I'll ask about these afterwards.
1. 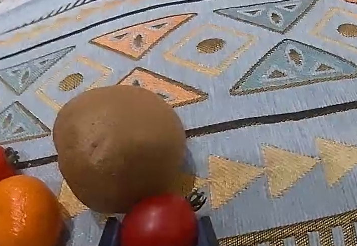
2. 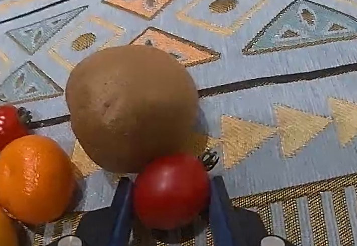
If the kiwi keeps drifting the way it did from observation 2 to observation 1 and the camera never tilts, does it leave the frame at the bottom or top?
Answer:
bottom
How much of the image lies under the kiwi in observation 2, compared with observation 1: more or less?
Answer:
more
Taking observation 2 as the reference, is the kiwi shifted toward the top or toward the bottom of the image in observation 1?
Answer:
toward the bottom
